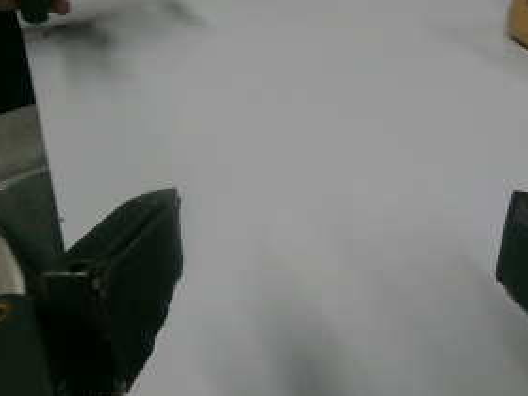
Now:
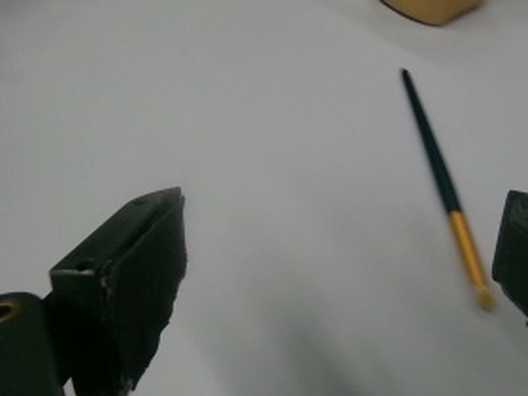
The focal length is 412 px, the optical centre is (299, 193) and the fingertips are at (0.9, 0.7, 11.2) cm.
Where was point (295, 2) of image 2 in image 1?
[424, 42]
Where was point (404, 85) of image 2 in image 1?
out of view
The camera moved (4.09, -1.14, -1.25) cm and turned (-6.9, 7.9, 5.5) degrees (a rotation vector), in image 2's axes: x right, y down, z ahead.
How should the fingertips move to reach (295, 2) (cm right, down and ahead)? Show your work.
Same point in image 1: (424, 42)
Lens distortion: small
With the camera's turn undone = (424, 42) rotated by (6.9, -7.9, -5.5) degrees = (352, -21)
Parallax in x = 352 − 295 = 57 px
Pixels from centre = 352 − 299 = 53 px
Depth = (focal length × move right − pixels from centre × move ahead) / parallax = (412 × 4.09 − 53 × (-1.25)) / 57 = (1685.08 − (-66.25)) / 57 = 1751.33 / 57 = 30.7 cm
Right of the camera = (x − centre x) × depth / focal length = (295 − 299) × 30.7 / 412 = -0.3 cm
Down from the camera = (y − centre y) × depth / focal length = (2 − 193) × 30.7 / 412 = -14.2 cm
Offset = (right, down, depth) − fingertips = (-0.3, -14.2, 30.7) − (0.9, 0.7, 11.2) = (-1.2, -14.9, 19.5) cm
Between the fingers? no
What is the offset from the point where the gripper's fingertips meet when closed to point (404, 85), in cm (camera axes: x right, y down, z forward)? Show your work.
Same point in image 1: out of view, so can't triangulate
Depth by eye ≈ 24.7 cm
Right of the camera = (x − centre x) × depth / focal length = (404 − 299) × 24.7 / 412 = 6.3 cm
Down from the camera = (y − centre y) × depth / focal length = (85 − 193) × 24.7 / 412 = -6.5 cm
Offset = (right, down, depth) − fingertips = (6.3, -6.5, 24.7) − (0.9, 0.7, 11.2) = (5.4, -7.2, 13.5) cm
Between the fingers? no
